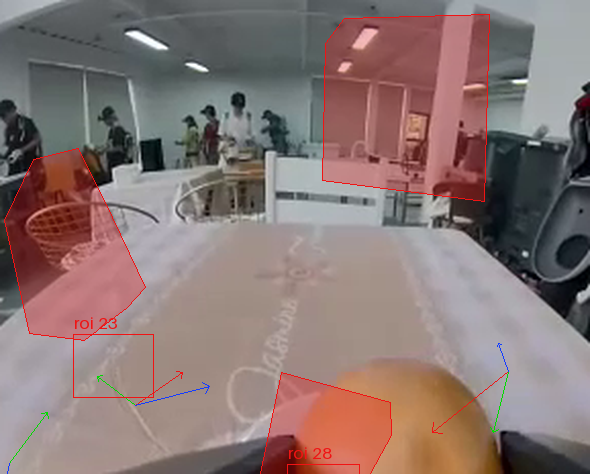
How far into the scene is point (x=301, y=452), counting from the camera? The camera is 0.08 m from point (x=301, y=452).
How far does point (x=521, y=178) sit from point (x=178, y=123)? I'd say 6.12 m.
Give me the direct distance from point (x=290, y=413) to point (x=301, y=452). Best guess: 0.13 m.
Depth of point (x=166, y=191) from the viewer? Point (x=166, y=191) sits about 1.75 m away.
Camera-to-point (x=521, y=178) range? Somewhere near 1.77 m.
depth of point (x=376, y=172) I'd say 0.89 m.
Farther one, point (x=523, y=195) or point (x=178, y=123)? It's point (x=178, y=123).
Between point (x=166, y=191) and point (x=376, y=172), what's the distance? About 1.27 m.
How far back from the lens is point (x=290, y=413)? About 0.20 m from the camera.
